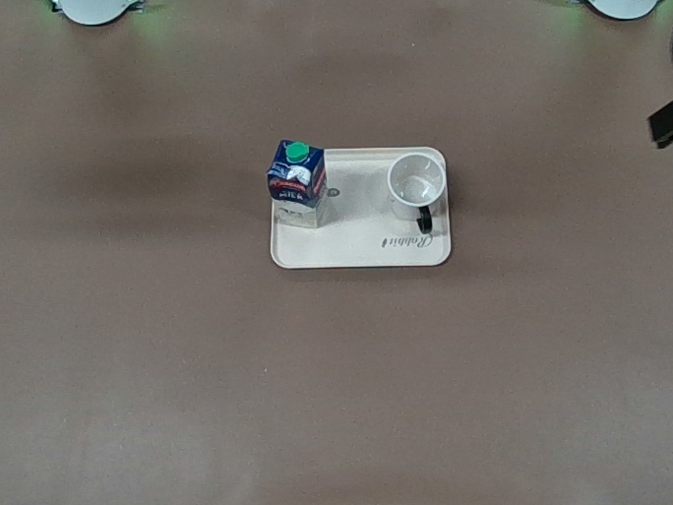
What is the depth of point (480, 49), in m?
1.25
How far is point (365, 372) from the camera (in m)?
1.04
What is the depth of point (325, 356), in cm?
104.9
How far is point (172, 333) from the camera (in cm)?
107.4
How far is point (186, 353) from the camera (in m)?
1.06
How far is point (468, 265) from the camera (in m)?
1.10
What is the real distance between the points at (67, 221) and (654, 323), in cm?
100.8
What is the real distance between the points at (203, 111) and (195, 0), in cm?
25.2
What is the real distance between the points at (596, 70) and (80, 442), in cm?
110.8
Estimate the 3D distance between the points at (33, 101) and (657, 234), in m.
1.16
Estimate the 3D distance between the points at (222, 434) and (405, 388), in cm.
29.5
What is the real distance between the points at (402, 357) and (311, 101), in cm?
49.9
